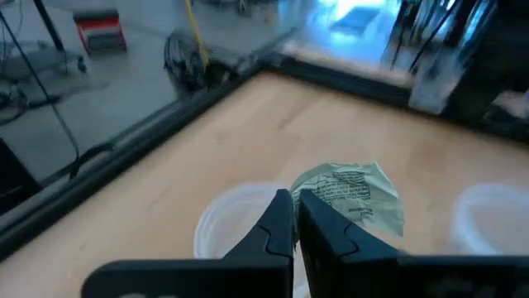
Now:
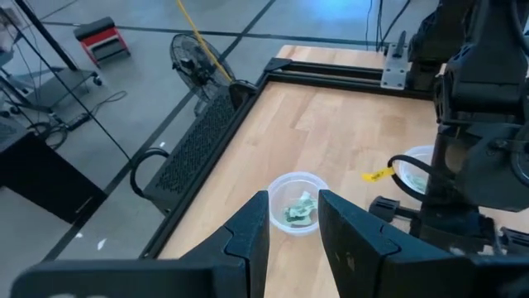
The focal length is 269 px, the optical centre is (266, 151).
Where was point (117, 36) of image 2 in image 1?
[118, 30]
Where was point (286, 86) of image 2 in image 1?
[283, 79]
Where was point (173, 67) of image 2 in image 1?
[165, 66]
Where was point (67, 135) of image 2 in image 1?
[24, 112]
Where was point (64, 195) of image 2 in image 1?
out of view
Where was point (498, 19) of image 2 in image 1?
moved
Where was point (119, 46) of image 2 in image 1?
[117, 41]
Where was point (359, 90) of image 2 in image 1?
[379, 103]
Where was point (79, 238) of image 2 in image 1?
out of view
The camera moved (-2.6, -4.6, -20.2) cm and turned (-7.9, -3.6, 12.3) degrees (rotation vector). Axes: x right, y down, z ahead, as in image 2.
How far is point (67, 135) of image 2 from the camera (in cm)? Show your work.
In image 1: (24, 112)
Lens distortion: small
Corrected for the turn = (24, 112) rotated by (7.9, 3.6, -12.3) degrees = (43, 126)
Shift in x = 43 - 67 = -24 px
Pixels from centre = 43 - 266 = -223 px
Depth = (focal length * move right - pixels from centre * move ahead) / shift = (269 * (-2.6) - (-223) * (-20.2)) / (-24) = (-699.4 - 4504.6) / (-24) = -5204 / (-24) = 216.8 cm
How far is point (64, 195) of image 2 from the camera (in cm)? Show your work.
In image 1: out of view, so can't triangulate
Estimated depth ≈ 148.1 cm
